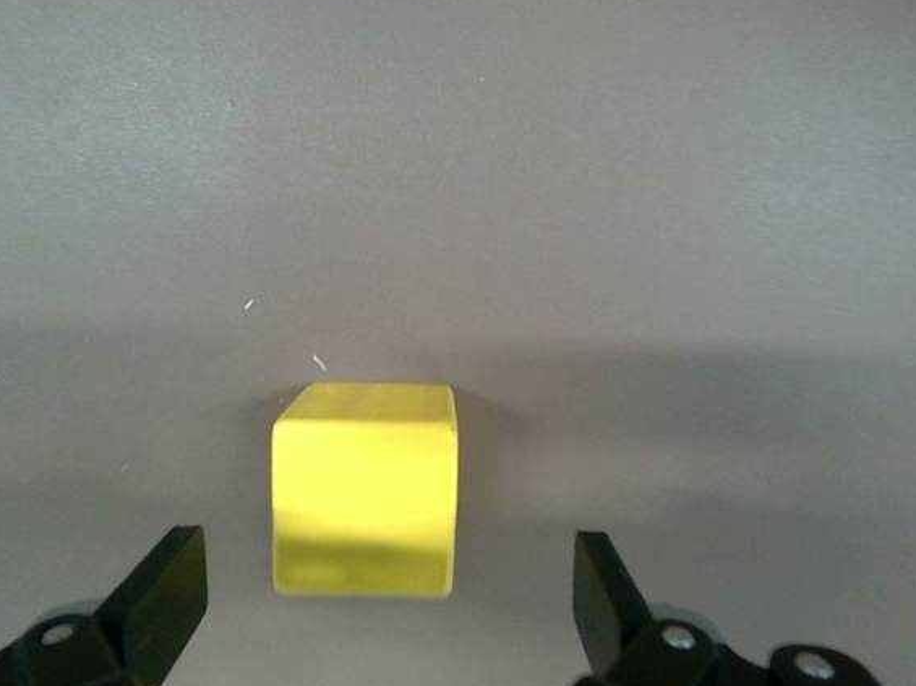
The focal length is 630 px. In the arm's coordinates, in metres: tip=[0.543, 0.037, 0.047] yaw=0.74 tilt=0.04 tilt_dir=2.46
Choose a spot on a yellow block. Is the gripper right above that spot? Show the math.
Yellow block: pixel (363, 487)
Where the gripper would land: (396, 543)
Offset right in the picture ≈ -0.009 m
Offset up in the picture ≈ 0.016 m
Picture right, in the arm's axes = (cos(yaw), sin(yaw)) = (cos(0.74), sin(0.74)) = (0.738, 0.674)
Picture up, in the arm's axes = (-sin(yaw), cos(yaw)) = (-0.674, 0.738)
Move = offset right × picture right + offset up × picture up = -0.009 × (0.738, 0.674) + 0.016 × (-0.674, 0.738) = (-0.017, 0.006) m
New position = tip + move = (0.543, 0.037) + (-0.017, 0.006) = (0.526, 0.043) m
Length of the move = √((-0.017)² + 0.006²) = 0.018 m
Lined up (within 0.02 m)? 0.018 < 0.02, so yes
